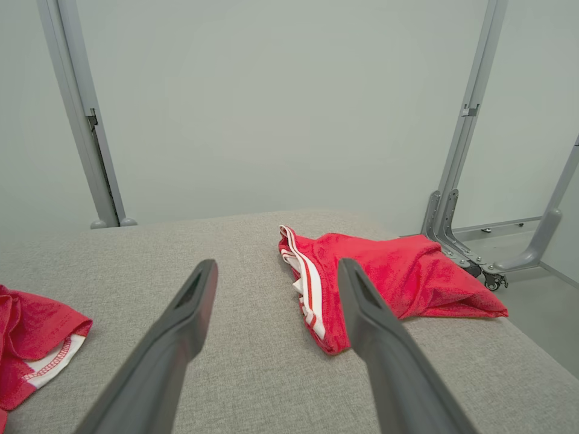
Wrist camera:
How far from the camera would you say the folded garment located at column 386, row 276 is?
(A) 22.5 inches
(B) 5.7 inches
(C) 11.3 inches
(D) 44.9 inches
(C)
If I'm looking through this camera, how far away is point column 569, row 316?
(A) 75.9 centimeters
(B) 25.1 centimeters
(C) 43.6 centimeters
(A)
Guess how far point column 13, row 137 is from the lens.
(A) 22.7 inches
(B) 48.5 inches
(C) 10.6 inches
(A)
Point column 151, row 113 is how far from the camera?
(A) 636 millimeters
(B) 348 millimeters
(A)
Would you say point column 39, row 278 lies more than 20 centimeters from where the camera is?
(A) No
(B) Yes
(B)
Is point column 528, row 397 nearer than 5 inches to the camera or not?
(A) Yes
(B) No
(B)
